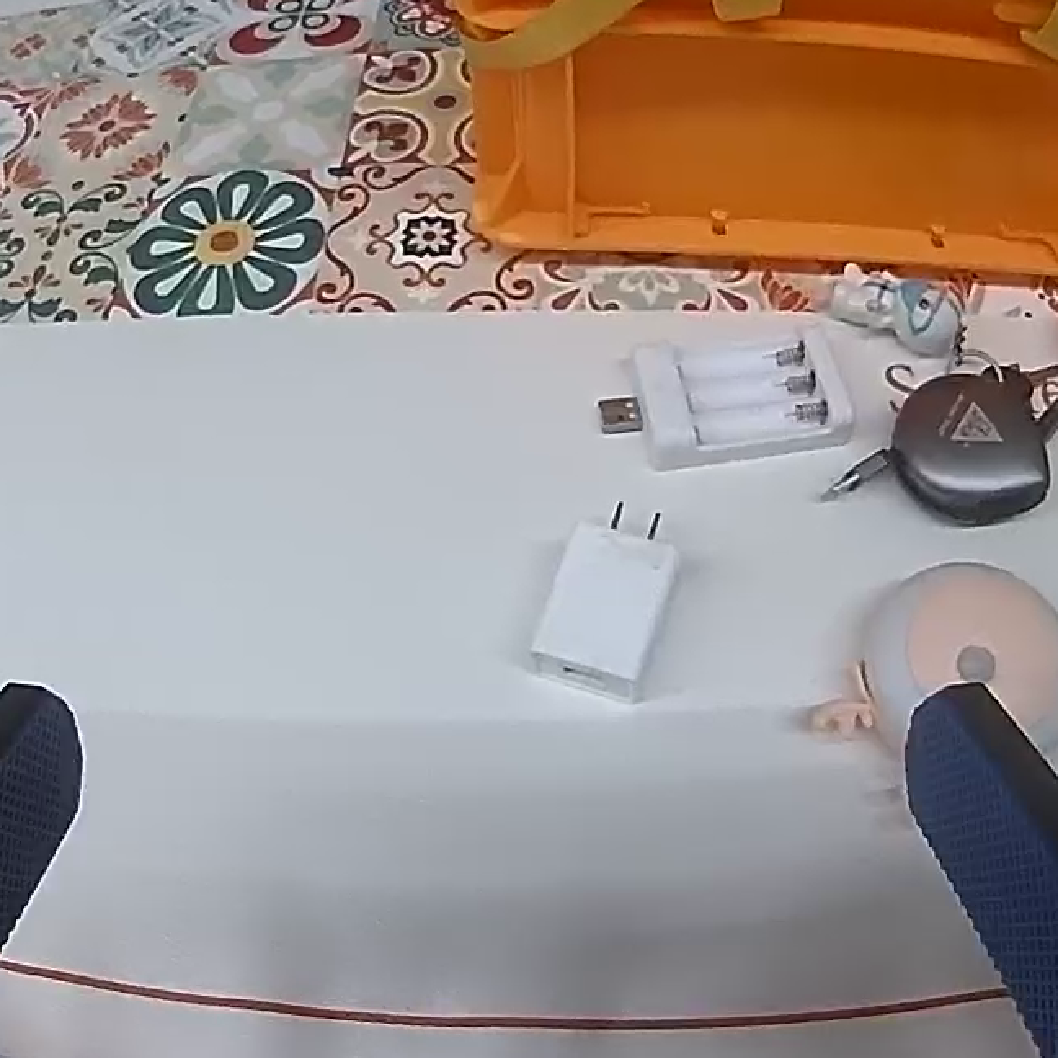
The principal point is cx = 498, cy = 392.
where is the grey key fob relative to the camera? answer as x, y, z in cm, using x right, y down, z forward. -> [16.3, 1.2, 31.5]
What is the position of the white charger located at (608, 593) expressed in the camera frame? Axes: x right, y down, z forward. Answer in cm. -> [3.5, 5.5, 29.9]
